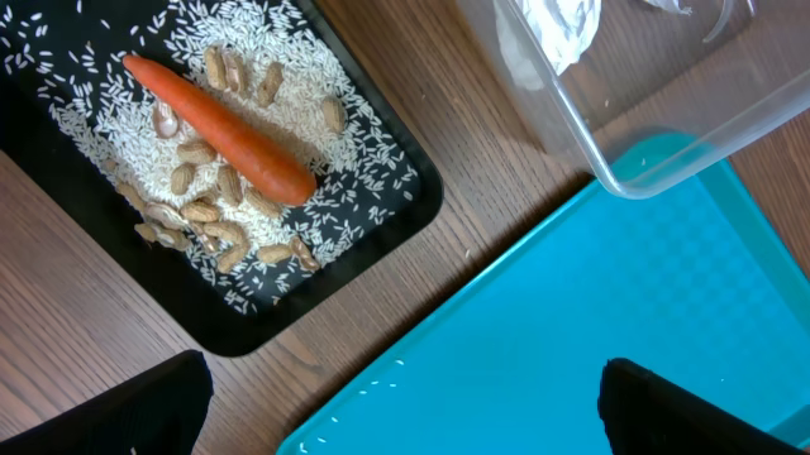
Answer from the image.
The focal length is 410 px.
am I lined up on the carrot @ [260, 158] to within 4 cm No.
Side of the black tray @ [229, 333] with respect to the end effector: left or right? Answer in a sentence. To line up with the black tray @ [229, 333], the gripper must shift left.
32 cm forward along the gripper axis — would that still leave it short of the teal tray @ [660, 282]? No.
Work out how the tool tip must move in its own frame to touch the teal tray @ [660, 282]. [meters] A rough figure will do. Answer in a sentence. Shift 0.19 m to the right, 0.10 m down and 0.19 m forward.
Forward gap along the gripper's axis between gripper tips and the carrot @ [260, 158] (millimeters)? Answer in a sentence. The along-axis distance from the fingertips to the carrot @ [260, 158] works out to 169 mm.
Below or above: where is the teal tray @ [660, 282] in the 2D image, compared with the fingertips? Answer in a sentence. The teal tray @ [660, 282] appears above the fingertips in the 2D image.
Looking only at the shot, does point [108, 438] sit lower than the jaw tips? Yes.
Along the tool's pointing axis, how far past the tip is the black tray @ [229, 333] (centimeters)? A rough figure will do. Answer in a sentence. Looking down the gripper's axis, the fingertips are behind the black tray @ [229, 333] by 15 cm.
